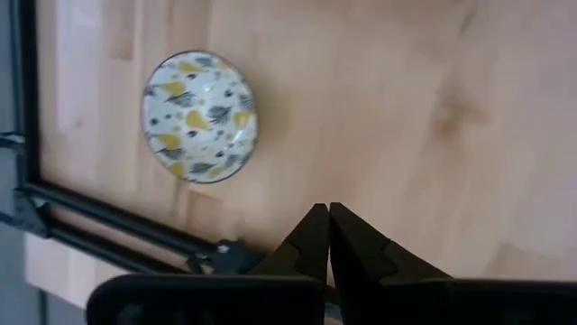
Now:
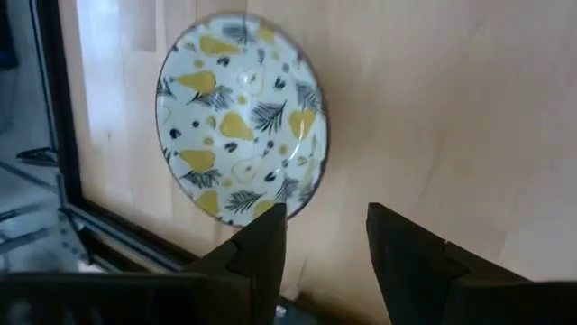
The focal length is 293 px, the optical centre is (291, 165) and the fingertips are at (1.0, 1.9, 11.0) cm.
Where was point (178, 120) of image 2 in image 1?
[157, 113]
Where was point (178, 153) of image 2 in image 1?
[157, 135]
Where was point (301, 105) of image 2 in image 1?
[242, 108]
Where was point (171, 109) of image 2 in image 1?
[152, 105]
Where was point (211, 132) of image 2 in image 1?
[179, 122]
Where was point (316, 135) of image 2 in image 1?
[251, 127]
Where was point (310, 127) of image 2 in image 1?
[247, 122]
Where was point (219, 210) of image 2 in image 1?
[185, 173]
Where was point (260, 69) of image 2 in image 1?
[215, 83]
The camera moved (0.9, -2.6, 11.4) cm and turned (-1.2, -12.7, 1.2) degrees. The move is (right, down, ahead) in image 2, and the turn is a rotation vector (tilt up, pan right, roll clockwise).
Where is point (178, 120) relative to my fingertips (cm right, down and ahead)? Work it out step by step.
In image 1: (157, 113)
Lens distortion: small
Corrected for the turn = (157, 113) rotated by (1.2, 12.7, -1.2) degrees = (228, 113)
Disparity in x = 228 - 178 = 50 px
Pixels from centre = 228 - 291 = -63 px
Depth = (focal length × move right - pixels from centre × move ahead) / disparity = (293 × 0.9 - (-63) × 11.4) / 50 = (263.7 - (-718.2)) / 50 = 981.9 / 50 = 19.6 cm
Right of the camera = (x - centre x) × depth / focal length = (178 - 291) × 19.6 / 293 = -7.6 cm
Down from the camera = (y - centre y) × depth / focal length = (120 - 165) × 19.6 / 293 = -3.0 cm
Offset = (right, down, depth) - fingertips = (-7.6, -3.0, 19.6) - (1.0, 1.9, 11.0) = (-8.6, -4.9, 8.6) cm
Between the fingers? no
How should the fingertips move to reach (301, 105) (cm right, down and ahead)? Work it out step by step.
In image 1: (242, 108)
Lens distortion: small
Corrected for the turn = (242, 108) rotated by (1.2, 12.7, -1.2) degrees = (306, 103)
Disparity in x = 306 - 301 = 5 px, too small to triangulate
Estimated depth ≈ 18.8 cm
Right of the camera = (x - centre x) × depth / focal length = (301 - 291) × 18.8 / 293 = 0.6 cm
Down from the camera = (y - centre y) × depth / focal length = (105 - 165) × 18.8 / 293 = -3.8 cm
Offset = (right, down, depth) - fingertips = (0.6, -3.8, 18.8) - (1.0, 1.9, 11.0) = (-0.4, -5.7, 7.8) cm
Between the fingers? no
